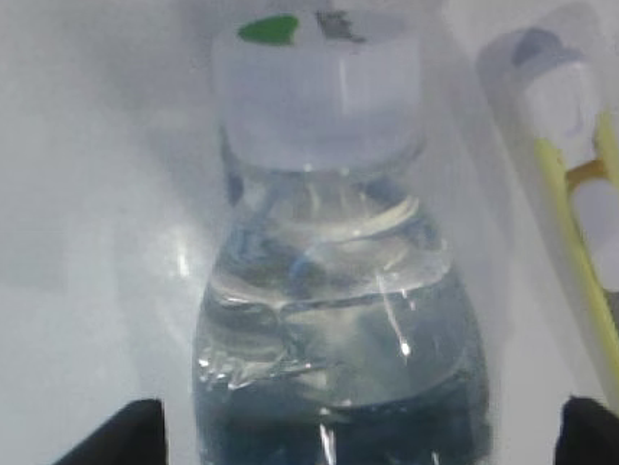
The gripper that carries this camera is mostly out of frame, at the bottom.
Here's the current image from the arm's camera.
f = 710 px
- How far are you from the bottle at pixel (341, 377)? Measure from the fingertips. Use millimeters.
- The gap is 16mm.
